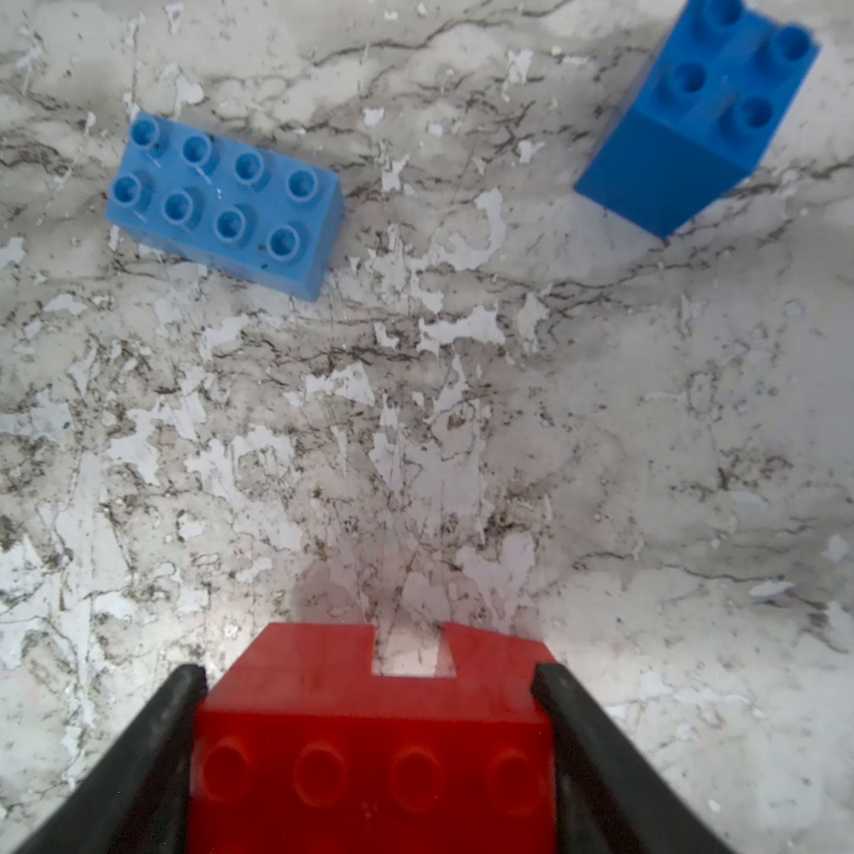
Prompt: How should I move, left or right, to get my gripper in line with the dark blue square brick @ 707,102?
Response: To center on the dark blue square brick @ 707,102, the arm must translate right.

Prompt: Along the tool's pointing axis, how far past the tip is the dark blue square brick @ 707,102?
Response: Measured along the approach axis, the fingertips are short of the dark blue square brick @ 707,102 by 70 mm.

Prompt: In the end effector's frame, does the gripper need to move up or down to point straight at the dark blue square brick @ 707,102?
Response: To aim directly at the dark blue square brick @ 707,102, the end effector must shift, in its own frame, up.

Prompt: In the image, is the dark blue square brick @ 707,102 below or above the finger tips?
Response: The dark blue square brick @ 707,102 appears above the finger tips in the image.

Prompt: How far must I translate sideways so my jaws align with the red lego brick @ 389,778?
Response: The horizontal offset in the image from the tool tip to the red lego brick @ 389,778 is 4 mm right.

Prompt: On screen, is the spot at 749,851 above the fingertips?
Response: No.

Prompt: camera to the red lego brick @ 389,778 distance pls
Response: The z-distance from the camera to the red lego brick @ 389,778 is 75 mm.

